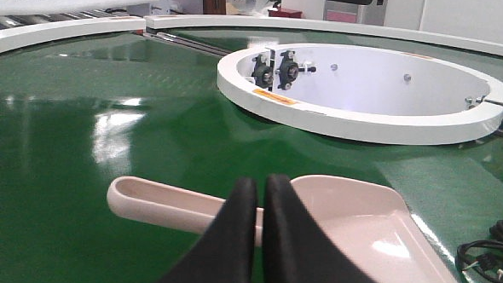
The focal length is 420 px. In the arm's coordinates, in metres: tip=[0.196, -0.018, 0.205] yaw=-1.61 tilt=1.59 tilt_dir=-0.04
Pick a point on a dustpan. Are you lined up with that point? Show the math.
Dustpan: pixel (375, 246)
Going straight down, the gripper lands at: (260, 204)
Error right in the image ≈ 0.120 m
Error up in the image ≈ 0.214 m (as if seen from straight overhead; perspective puts the point's pixel below the landing spot)
Image right, in the arm's axes = (cos(yaw), sin(yaw)) = (cos(-1.61), sin(-1.61)) = (-0.039, -0.999)
Image up, in the arm's axes = (-sin(yaw), cos(yaw)) = (0.999, -0.039)
Move = error right × image right + error up × image up = 0.120 × (-0.039, -0.999) + 0.214 × (0.999, -0.039) = (0.209, -0.128) m
Goal = tip + move = (0.196, -0.018) + (0.209, -0.128) = (0.405, -0.146) m
Length of the move = √(0.209² + (-0.128)²) = 0.245 m
Lined up (within 0.02 m)? 0.245 ≥ 0.02, so no
